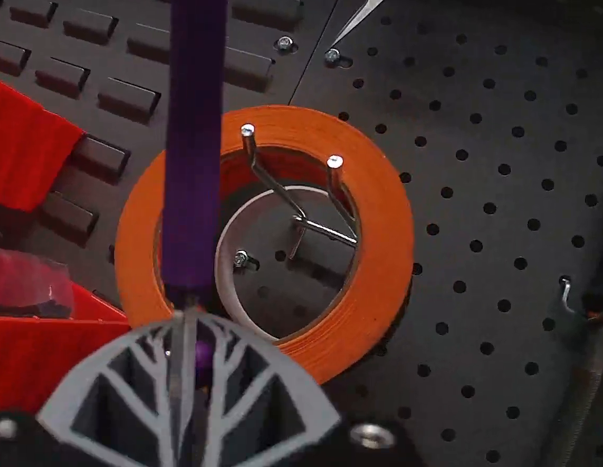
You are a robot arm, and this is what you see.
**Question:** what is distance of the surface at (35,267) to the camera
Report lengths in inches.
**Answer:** 11.3

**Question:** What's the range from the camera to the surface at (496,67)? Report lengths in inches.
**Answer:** 13.1

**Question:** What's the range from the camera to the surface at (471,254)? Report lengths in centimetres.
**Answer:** 31.1

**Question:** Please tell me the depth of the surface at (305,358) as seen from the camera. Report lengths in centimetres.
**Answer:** 18.5

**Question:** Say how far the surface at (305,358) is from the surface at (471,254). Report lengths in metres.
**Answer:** 0.161

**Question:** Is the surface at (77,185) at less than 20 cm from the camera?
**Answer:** no

